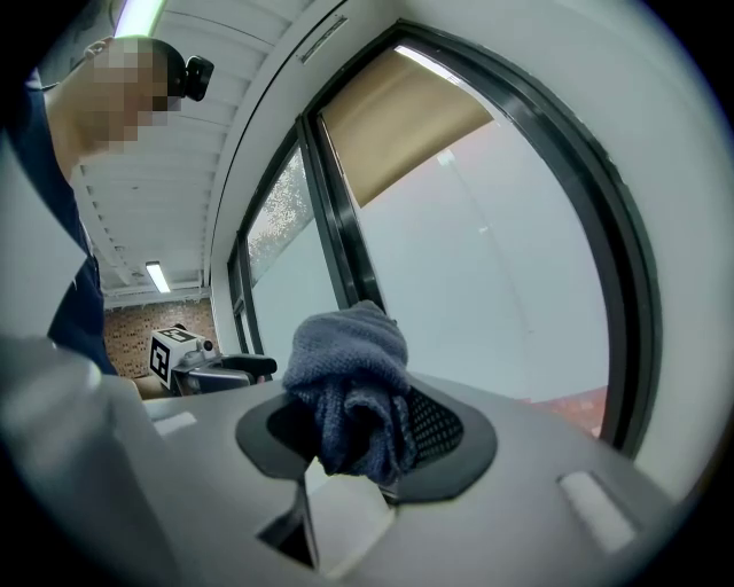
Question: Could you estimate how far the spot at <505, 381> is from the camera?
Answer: 40.2cm

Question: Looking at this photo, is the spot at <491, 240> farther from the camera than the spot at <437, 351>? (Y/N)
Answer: N

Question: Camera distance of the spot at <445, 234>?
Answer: 49.8cm

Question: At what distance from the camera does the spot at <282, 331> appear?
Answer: 134.6cm

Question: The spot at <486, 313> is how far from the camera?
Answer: 43.9cm

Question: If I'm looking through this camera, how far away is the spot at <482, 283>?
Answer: 44.4cm

